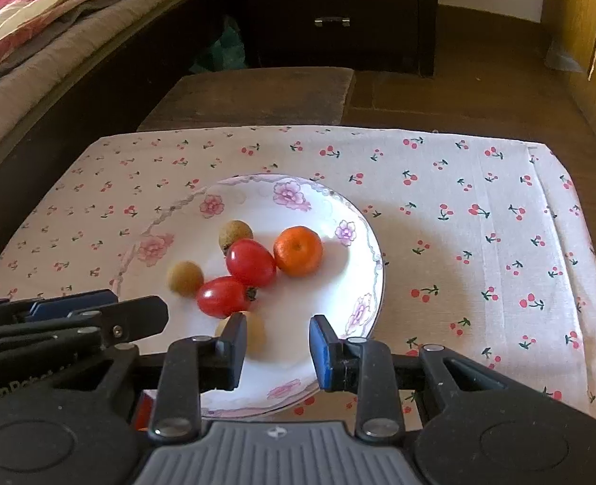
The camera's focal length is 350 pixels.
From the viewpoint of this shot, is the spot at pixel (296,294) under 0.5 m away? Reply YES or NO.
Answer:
YES
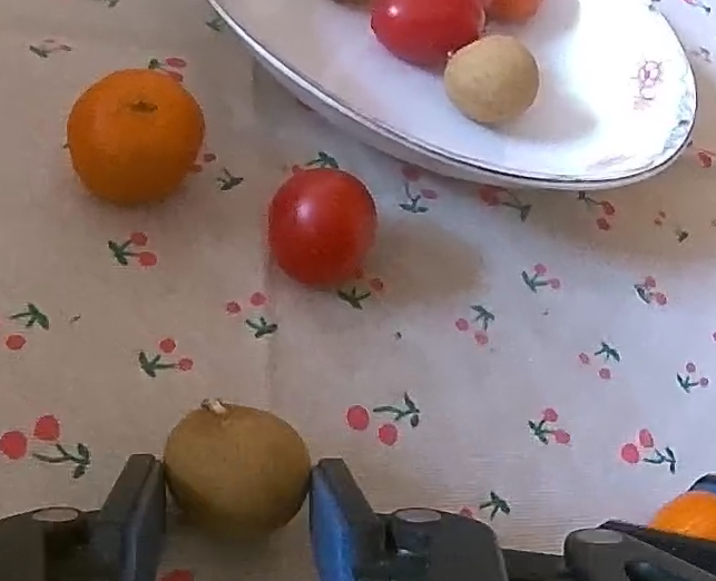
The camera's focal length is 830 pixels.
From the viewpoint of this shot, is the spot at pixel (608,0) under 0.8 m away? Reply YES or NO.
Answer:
YES
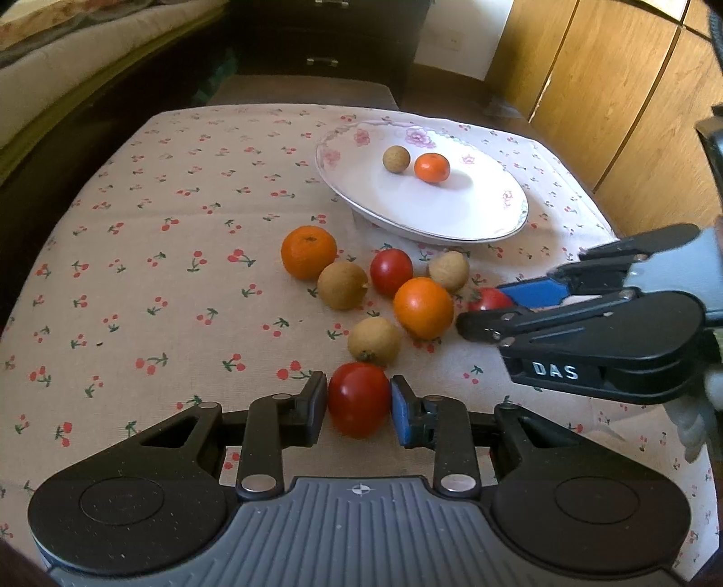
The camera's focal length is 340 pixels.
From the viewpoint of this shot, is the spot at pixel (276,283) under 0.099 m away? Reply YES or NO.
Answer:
NO
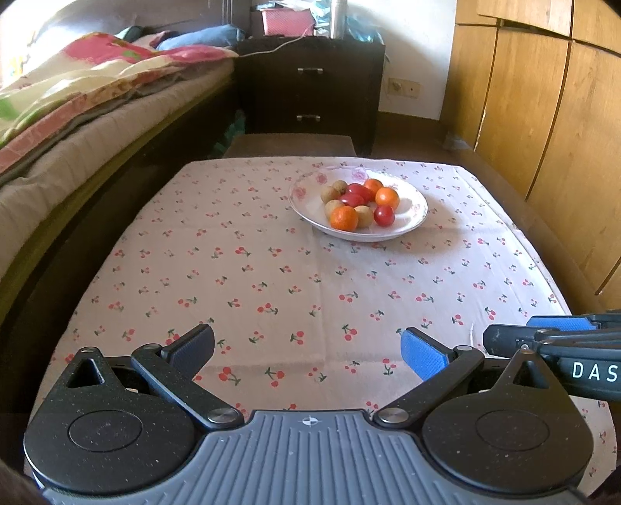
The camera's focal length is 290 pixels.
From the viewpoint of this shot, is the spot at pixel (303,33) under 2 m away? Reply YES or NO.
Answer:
YES
